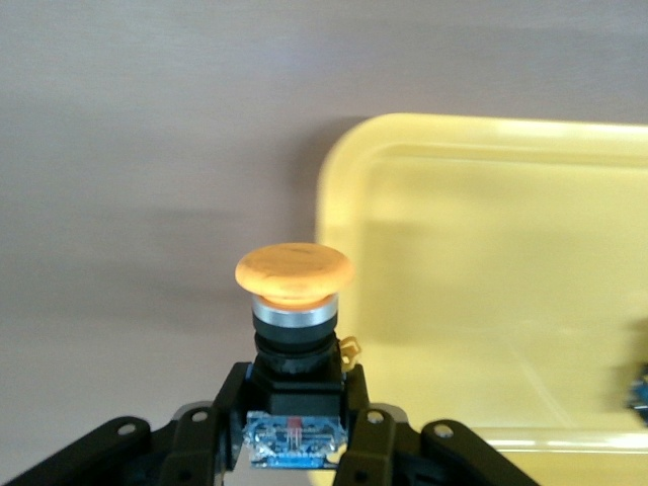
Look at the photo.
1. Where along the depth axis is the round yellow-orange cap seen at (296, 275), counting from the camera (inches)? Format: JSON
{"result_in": 4.6}
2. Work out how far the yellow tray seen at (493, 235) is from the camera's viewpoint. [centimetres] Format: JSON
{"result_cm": 23.2}
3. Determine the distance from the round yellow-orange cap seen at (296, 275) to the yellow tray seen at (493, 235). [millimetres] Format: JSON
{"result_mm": 158}
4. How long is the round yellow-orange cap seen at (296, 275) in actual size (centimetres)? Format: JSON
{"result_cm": 3.7}
